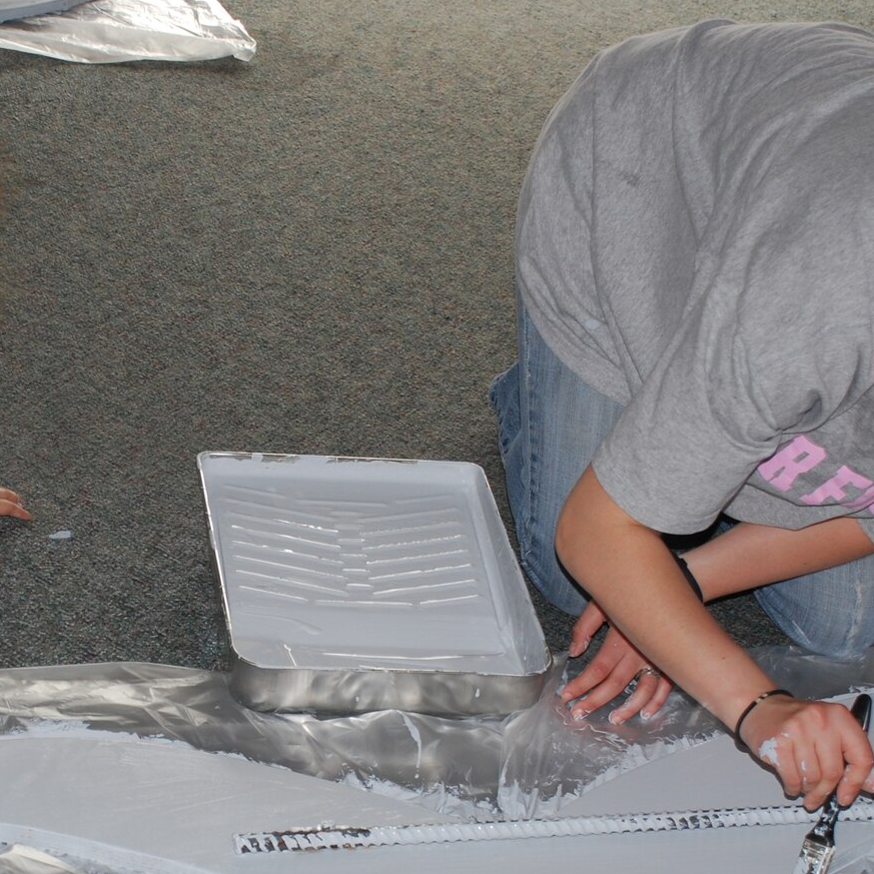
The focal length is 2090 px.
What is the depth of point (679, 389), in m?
1.651
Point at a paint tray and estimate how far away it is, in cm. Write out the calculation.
Position in the image: (369, 584)
Edge pixels: (209, 516), (546, 664)
Apparent size = √((546 - 209)² + (664 - 516)²) = 368 px
True size ≈ 36.3 cm
Distance from the camera = focal length · true size / apparent size = 2090 · 36.3 / 368 = 206.2 cm
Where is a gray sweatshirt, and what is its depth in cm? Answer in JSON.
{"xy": [772, 277], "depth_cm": 161.9}
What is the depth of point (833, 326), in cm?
160.5
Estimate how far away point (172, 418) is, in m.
2.377
